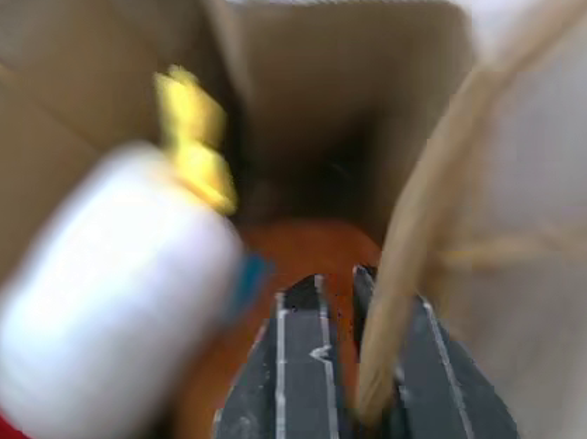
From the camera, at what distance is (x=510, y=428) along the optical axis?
2.53 inches

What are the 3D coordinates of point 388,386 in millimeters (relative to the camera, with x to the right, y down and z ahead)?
(12, 20, 68)

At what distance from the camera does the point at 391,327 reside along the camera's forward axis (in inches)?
2.79

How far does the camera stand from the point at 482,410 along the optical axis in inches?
2.52

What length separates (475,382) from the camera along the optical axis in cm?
6.7

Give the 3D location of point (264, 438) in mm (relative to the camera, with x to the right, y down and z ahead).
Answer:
(-3, 24, 60)

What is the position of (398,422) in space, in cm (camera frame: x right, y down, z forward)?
(1.2, 2.3, 6.2)

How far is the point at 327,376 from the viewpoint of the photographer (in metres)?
0.065

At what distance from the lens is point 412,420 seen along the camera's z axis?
0.060m

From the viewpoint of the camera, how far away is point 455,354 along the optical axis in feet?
0.230

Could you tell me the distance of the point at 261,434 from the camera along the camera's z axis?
0.197ft

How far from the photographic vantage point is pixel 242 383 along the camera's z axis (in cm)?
6.9
